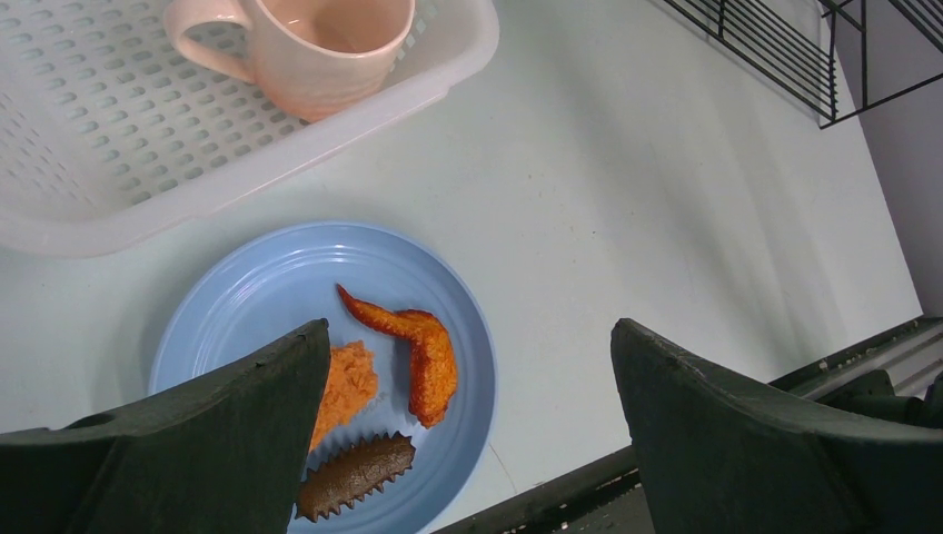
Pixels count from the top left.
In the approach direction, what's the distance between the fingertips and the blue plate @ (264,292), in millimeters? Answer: 93 millimeters more.
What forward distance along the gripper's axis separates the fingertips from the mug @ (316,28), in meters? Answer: 0.258 meters in the pointing direction.
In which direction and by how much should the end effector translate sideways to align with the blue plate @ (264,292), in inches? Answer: Approximately 4.9 inches to the left.
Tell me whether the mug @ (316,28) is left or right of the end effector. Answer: For the mug @ (316,28), it's left.
